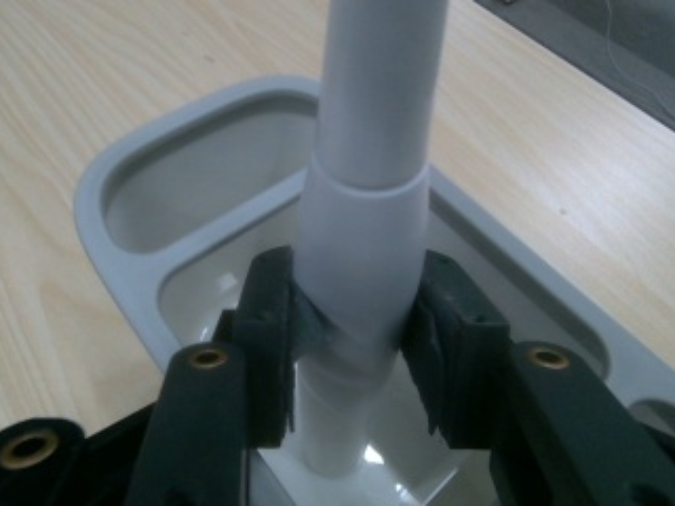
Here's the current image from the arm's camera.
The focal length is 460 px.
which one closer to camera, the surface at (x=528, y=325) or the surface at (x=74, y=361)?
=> the surface at (x=528, y=325)
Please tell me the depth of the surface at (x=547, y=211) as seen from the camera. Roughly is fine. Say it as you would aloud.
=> two hundred fifty-four millimetres
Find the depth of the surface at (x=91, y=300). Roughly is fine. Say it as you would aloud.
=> two hundred one millimetres
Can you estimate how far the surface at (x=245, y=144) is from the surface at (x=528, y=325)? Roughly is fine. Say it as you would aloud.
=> eighty-eight millimetres
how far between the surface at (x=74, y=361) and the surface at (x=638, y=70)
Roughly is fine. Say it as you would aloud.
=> one thousand six hundred eighteen millimetres
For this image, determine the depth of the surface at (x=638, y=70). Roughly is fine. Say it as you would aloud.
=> one thousand three hundred fifty-six millimetres
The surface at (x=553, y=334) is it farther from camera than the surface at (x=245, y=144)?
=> no
